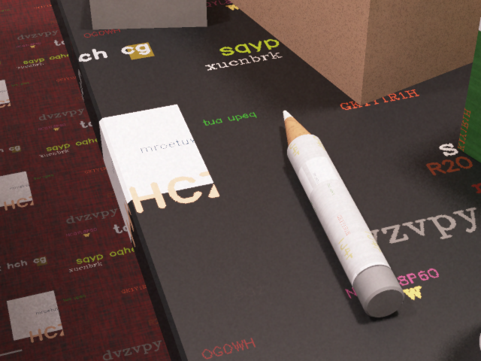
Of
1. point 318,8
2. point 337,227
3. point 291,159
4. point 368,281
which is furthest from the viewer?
point 318,8

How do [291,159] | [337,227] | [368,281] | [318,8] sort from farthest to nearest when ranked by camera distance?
1. [318,8]
2. [291,159]
3. [337,227]
4. [368,281]

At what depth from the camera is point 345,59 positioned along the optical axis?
1.697 ft

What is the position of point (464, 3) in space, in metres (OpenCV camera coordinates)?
(0.121, -0.096, 0.520)

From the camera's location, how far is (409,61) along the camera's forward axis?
1.713 ft

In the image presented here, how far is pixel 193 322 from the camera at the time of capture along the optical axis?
0.40m

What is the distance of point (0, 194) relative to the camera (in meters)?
1.51

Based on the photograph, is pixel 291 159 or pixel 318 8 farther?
pixel 318 8

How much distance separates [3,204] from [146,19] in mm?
976

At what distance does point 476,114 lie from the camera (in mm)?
469

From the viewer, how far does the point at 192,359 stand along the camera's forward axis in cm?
38.6

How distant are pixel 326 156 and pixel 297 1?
120 mm

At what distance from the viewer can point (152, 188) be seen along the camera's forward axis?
468mm

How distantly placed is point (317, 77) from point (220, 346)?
0.20 m

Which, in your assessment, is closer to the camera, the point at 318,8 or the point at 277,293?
the point at 277,293

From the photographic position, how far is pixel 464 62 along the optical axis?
21.62 inches

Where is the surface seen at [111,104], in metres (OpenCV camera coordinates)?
(-0.070, -0.041, 0.522)

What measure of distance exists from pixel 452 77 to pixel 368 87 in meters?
0.06

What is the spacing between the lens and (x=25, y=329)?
1.30 m

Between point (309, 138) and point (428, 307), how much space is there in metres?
0.11

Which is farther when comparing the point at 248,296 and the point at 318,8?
the point at 318,8

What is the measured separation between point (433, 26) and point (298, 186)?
124mm

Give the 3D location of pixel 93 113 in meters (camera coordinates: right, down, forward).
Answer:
(-0.081, -0.037, 0.533)
